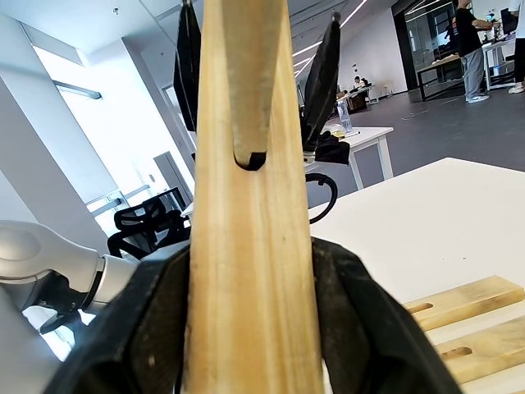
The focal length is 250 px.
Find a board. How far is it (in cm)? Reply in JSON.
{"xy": [474, 299], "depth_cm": 29.8}
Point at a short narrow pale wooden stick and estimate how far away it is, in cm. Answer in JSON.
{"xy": [254, 326], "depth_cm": 7.1}
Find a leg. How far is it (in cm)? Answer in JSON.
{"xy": [381, 147], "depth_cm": 129.0}
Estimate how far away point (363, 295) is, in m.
0.062
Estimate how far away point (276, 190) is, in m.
0.083
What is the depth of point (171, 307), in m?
0.069
